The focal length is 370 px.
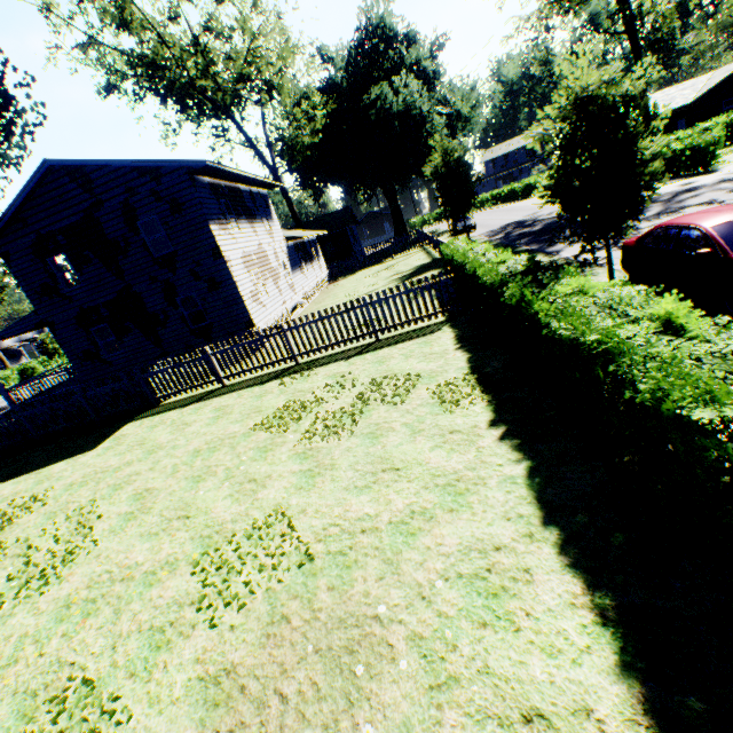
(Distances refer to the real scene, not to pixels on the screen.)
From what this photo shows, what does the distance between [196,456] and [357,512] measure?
5.50m

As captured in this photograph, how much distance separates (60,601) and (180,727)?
12.4ft

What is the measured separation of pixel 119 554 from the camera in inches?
251

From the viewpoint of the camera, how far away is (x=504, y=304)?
7875 mm

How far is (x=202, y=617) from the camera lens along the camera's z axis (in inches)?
181

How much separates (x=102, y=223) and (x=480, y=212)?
183ft

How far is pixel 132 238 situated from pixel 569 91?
17.1m

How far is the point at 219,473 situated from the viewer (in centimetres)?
789

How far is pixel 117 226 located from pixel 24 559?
46.4 feet

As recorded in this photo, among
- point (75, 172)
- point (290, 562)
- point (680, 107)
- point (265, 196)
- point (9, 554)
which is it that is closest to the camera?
point (290, 562)

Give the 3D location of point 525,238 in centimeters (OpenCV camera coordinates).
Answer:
(970, -781, 2242)

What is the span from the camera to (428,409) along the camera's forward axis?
294 inches

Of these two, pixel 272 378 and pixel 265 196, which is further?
pixel 265 196

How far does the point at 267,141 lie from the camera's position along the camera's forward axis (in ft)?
121

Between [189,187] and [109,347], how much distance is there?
11507 millimetres

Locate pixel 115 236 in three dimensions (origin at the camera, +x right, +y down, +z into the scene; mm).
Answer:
(-11243, -5814, 16391)

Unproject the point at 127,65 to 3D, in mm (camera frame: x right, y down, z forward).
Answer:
(-19079, -24020, 29281)

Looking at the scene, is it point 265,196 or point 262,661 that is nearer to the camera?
point 262,661

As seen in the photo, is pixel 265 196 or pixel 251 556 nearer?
pixel 251 556

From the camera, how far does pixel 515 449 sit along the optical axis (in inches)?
218

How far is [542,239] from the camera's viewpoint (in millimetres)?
20234

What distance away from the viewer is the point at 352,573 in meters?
4.47

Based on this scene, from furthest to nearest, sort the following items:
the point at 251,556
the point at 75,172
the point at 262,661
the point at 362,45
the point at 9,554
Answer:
the point at 362,45 → the point at 75,172 → the point at 9,554 → the point at 251,556 → the point at 262,661
